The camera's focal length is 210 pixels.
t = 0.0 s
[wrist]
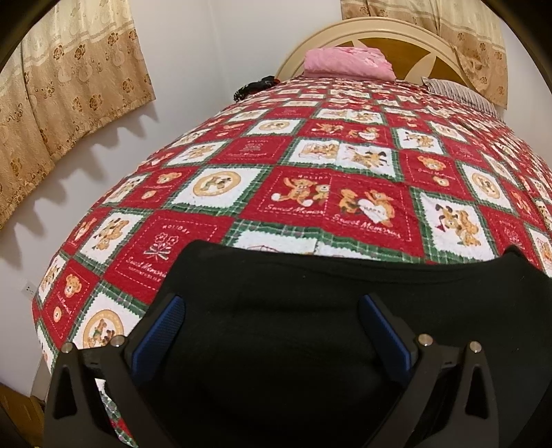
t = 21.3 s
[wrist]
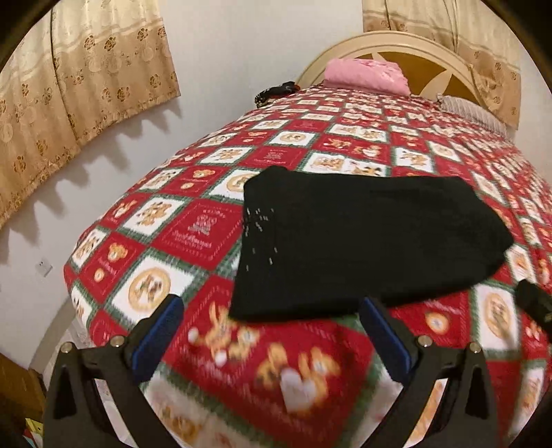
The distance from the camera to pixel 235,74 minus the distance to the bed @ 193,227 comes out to one hundred twenty centimetres.
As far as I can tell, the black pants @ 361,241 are sixteen centimetres from the camera.
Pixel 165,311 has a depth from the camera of nine centimetres.
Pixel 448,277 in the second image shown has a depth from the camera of twelve centimetres.
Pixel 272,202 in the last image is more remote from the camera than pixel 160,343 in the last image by twelve centimetres.
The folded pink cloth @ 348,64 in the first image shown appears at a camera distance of eighty-six centimetres.
